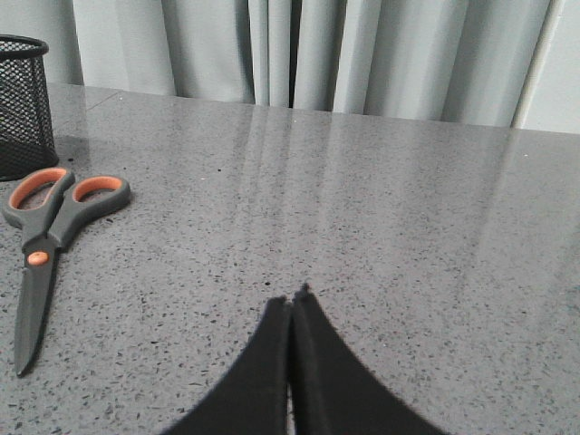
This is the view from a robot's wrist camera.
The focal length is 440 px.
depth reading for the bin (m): 0.345
